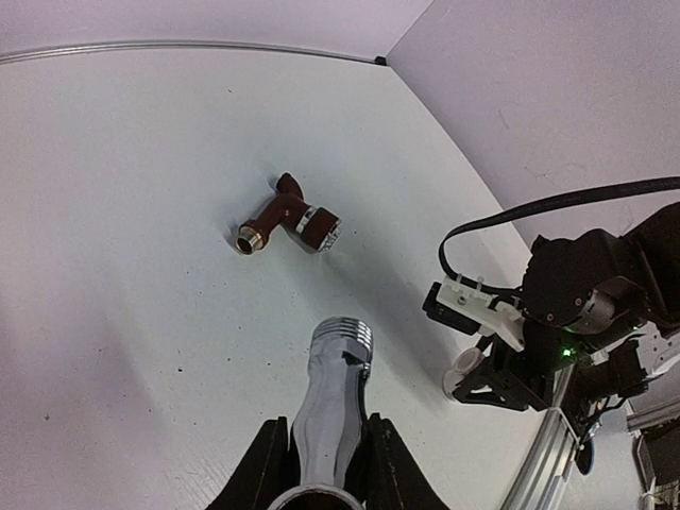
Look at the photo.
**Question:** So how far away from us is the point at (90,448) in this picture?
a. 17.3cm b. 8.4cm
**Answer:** a

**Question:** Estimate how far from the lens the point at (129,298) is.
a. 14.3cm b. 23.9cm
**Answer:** b

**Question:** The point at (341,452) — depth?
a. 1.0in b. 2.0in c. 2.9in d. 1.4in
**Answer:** c

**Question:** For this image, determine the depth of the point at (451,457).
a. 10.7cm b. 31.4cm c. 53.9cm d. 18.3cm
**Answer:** b

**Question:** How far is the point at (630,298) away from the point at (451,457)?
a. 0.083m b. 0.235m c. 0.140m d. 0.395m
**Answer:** b

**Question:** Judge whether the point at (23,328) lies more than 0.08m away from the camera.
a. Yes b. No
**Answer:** a

